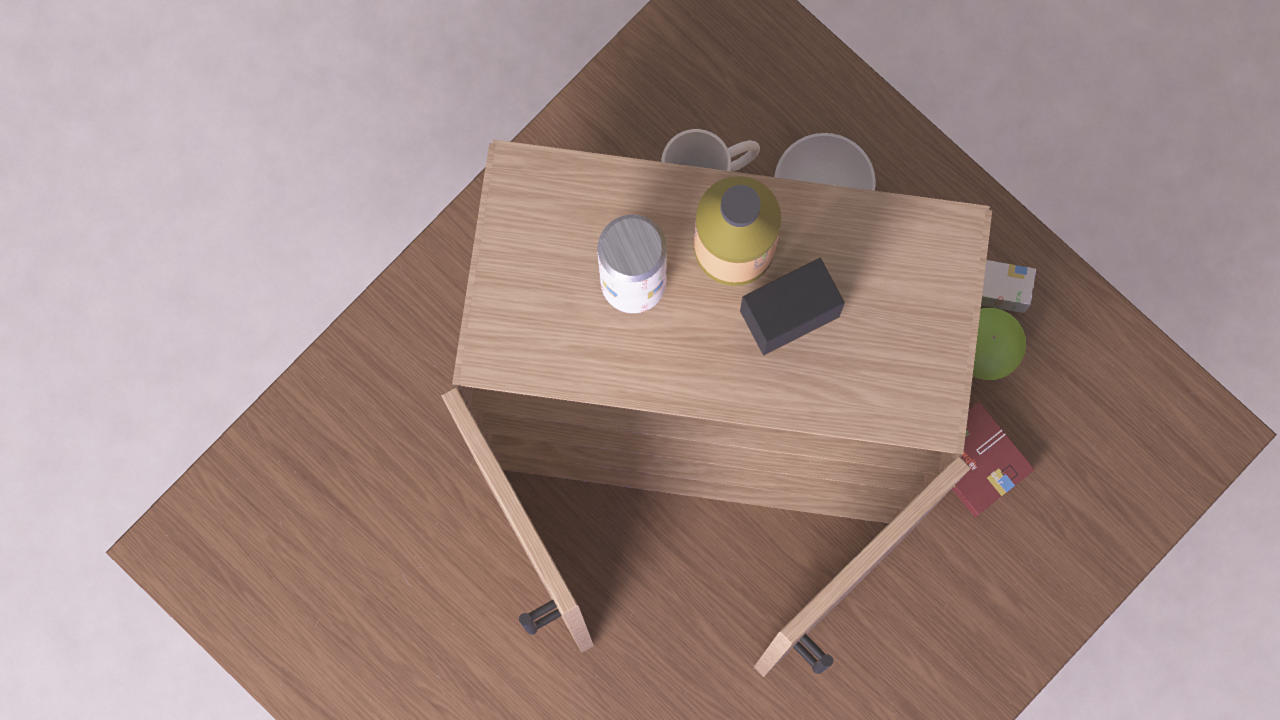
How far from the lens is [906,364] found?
2.094m

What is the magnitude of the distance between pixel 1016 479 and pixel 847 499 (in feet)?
0.697

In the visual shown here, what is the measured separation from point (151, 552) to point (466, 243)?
44.7cm

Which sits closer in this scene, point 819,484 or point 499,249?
point 499,249

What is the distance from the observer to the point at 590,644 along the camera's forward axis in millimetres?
2548

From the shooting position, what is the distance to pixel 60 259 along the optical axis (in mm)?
3621

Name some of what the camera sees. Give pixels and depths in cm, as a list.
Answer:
- can [632, 263]: 197.2 cm

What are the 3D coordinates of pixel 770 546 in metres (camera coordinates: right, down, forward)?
(0.132, 0.188, 2.614)

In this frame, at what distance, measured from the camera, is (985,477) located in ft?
8.518

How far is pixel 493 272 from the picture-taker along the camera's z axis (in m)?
2.109

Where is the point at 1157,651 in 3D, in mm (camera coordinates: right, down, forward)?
(702, 396, 3521)

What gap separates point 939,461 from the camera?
7.270 feet

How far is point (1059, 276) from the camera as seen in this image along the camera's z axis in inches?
104.67

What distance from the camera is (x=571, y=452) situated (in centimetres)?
249.0

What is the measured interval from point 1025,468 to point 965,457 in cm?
6.1

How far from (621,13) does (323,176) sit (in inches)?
18.90

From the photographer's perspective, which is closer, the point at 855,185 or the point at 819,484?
the point at 819,484

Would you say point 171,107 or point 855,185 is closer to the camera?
point 855,185
